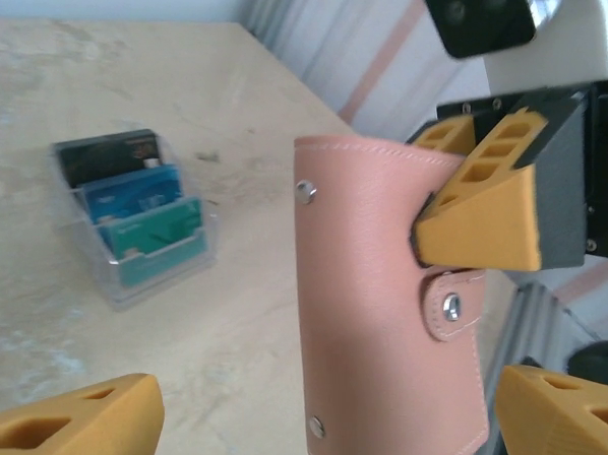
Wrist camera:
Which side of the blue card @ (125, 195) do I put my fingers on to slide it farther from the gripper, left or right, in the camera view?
right
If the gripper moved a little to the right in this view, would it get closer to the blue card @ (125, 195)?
no
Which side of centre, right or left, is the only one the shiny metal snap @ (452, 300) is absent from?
left
